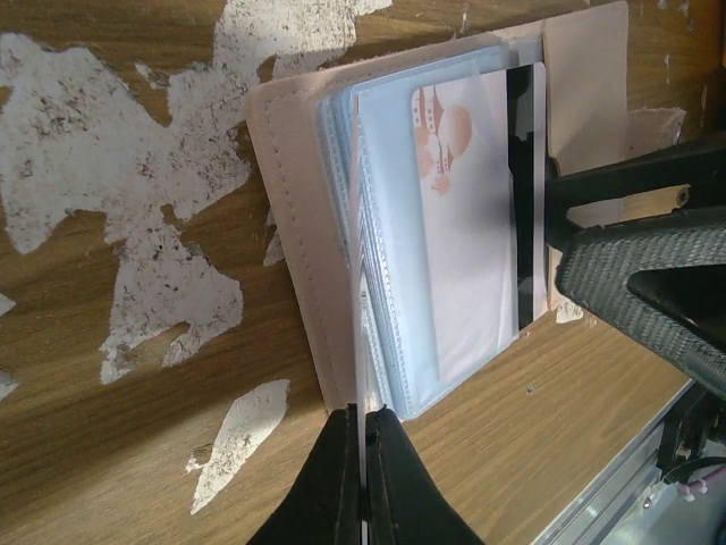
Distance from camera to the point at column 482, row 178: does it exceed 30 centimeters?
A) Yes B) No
B
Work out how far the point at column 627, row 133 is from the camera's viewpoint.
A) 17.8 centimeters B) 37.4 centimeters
A
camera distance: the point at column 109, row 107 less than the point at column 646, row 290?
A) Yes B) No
A
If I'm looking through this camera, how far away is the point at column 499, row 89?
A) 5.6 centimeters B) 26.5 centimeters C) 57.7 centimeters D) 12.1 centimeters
D
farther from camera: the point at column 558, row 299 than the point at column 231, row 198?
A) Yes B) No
A
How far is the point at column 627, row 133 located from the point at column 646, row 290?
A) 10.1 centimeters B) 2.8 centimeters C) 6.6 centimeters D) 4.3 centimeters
A
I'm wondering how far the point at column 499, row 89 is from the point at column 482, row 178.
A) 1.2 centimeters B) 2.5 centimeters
B
